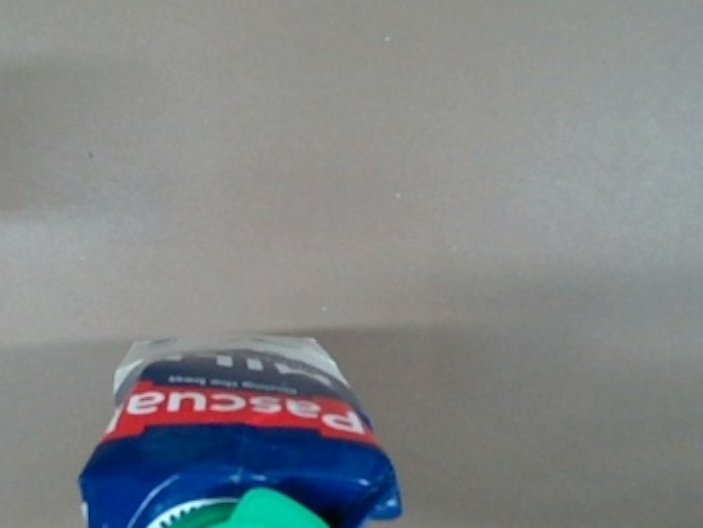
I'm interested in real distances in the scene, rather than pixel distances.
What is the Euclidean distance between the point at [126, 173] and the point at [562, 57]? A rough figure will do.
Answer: Around 9 inches.
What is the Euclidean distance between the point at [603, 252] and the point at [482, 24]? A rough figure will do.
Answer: Around 5 inches.
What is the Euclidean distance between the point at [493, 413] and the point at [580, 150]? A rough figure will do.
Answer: Around 6 inches.
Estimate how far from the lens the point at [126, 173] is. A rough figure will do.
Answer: Around 15 inches.
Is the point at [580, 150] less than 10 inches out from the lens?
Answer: Nope.
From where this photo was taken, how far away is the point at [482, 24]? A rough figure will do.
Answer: Around 16 inches.
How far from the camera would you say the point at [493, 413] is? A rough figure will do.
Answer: Around 16 inches.
